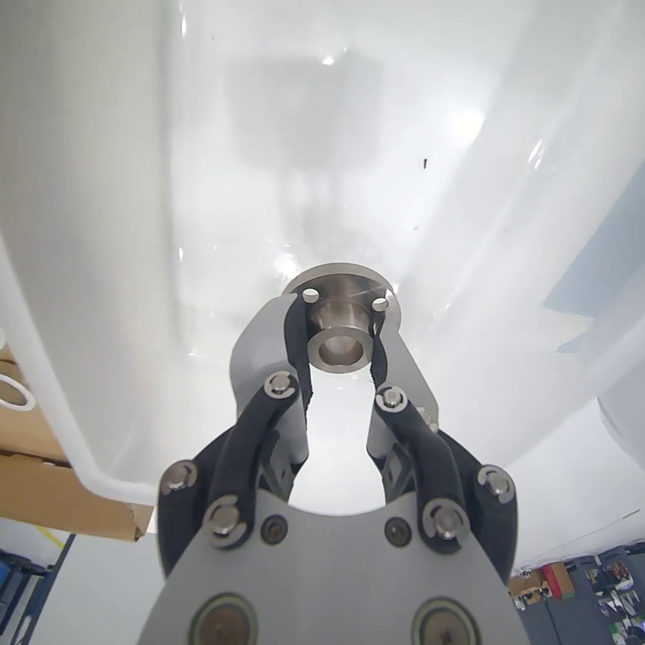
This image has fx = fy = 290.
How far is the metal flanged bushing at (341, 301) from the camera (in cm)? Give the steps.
Real size ≈ 5.1 cm
Edge pixels: (328, 264), (365, 365)
Apparent size = sqrt((365 - 328)^2 + (365 - 264)^2) = 108 px
Depth = focal length * real size / apparent size = 290 * 5.1 / 108 = 13.7 cm
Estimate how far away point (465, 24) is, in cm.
11.0
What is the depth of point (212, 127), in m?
0.13
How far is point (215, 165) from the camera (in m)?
0.14
